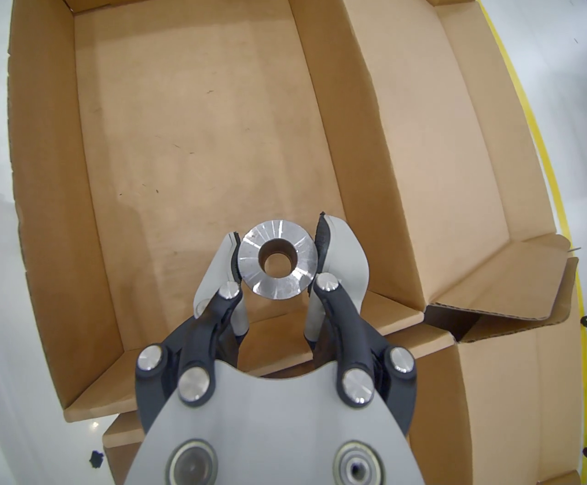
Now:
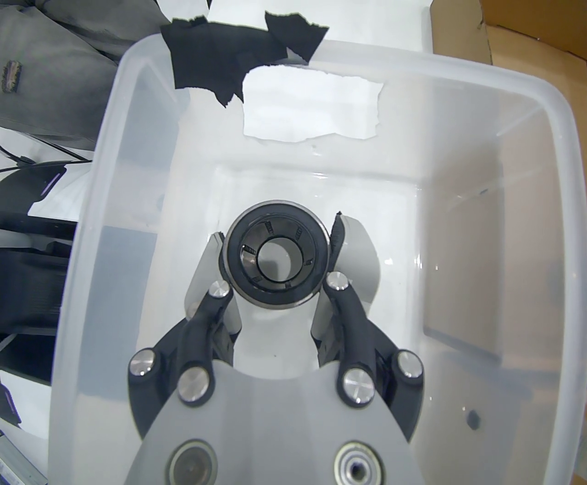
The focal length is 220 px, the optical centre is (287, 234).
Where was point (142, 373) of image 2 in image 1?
on the gripper
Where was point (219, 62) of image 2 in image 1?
out of view
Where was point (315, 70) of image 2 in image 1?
out of view
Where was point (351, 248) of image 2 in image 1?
moved
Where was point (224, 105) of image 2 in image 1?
out of view
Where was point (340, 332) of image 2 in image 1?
on the gripper
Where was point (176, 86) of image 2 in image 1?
out of view
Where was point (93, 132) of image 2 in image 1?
out of view
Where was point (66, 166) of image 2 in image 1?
out of view
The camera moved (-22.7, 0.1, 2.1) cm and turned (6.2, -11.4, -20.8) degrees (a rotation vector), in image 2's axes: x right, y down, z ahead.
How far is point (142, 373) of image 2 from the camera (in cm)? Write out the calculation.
In image 1: it moves with the camera, so can't triangulate
Depth by eye ≈ 6.4 cm
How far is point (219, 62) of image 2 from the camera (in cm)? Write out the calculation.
In image 1: out of view, so can't triangulate
Depth by eye ≈ 9.3 cm
